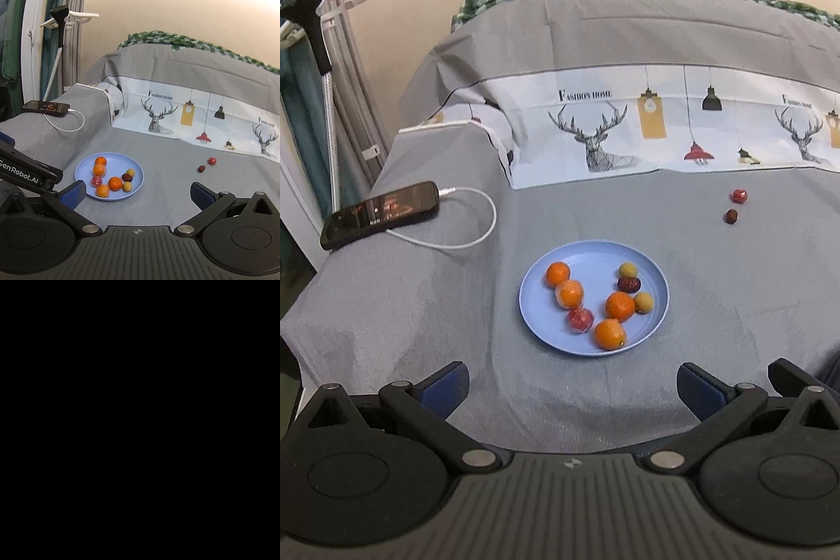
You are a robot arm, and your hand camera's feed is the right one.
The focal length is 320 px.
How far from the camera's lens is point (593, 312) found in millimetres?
416

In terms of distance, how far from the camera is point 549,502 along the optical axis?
4.7 centimetres

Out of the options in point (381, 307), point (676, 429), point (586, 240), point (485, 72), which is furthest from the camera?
point (485, 72)

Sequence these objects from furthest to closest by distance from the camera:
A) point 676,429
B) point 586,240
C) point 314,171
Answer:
1. point 314,171
2. point 586,240
3. point 676,429

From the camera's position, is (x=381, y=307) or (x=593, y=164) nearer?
(x=381, y=307)

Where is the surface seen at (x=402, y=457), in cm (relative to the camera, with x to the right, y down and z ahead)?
(-3.4, 3.8, 5.5)

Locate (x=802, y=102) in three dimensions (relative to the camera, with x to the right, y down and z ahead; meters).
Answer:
(0.673, -0.511, 0.603)

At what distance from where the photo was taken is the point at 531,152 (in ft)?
2.297

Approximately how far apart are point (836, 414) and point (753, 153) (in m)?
0.822

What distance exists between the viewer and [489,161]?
0.535 meters

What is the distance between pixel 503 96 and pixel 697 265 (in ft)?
1.819

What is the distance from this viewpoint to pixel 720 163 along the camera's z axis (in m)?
0.657

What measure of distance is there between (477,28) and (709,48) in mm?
565

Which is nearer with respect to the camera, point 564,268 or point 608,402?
point 608,402

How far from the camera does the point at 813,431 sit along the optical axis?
0.054m

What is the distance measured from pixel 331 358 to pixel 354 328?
4.3cm

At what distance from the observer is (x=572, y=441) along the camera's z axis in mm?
323

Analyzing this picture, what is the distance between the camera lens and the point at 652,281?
1.414ft

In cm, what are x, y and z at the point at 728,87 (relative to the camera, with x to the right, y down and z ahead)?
(41.9, -49.2, 62.2)

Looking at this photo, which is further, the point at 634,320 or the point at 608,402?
the point at 634,320

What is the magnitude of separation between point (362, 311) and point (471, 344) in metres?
0.125

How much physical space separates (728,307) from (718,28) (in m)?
0.706

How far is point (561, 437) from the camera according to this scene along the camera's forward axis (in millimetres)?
326
